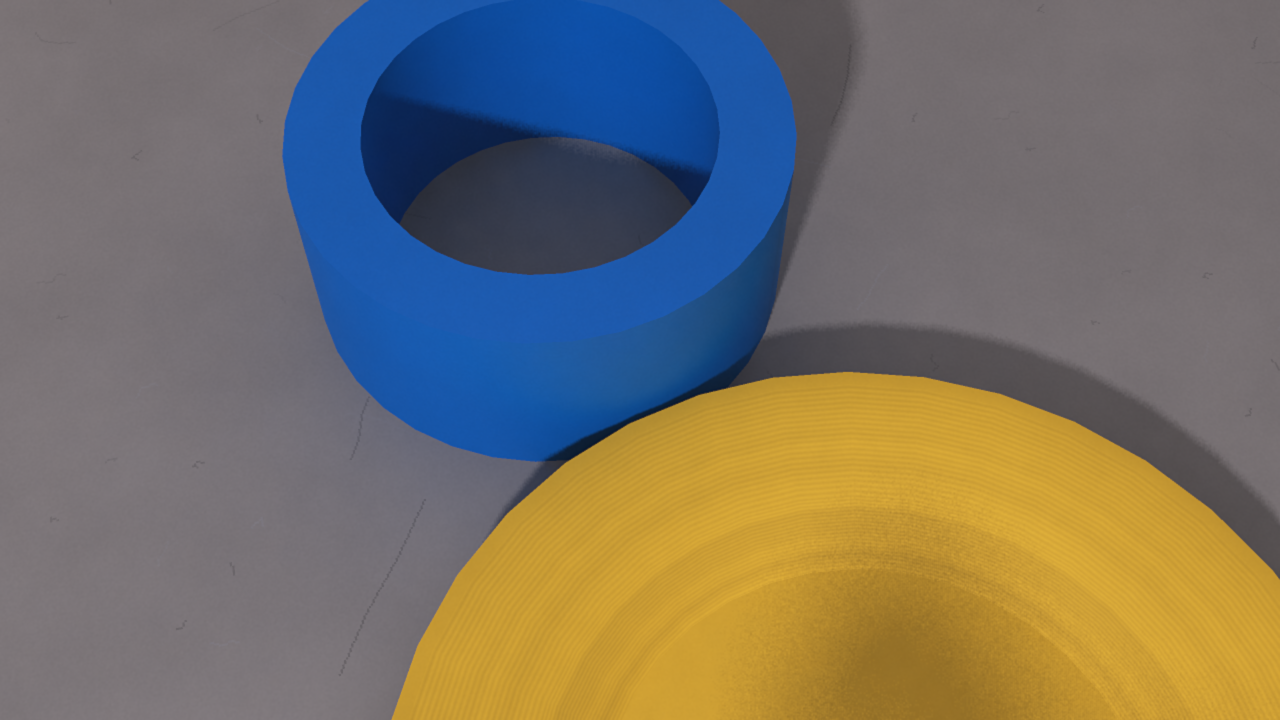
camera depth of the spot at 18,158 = 39.1 cm
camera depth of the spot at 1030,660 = 32.0 cm
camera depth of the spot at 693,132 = 36.4 cm
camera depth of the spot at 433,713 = 30.1 cm
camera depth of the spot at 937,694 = 31.6 cm
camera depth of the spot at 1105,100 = 40.5 cm
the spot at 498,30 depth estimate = 36.2 cm
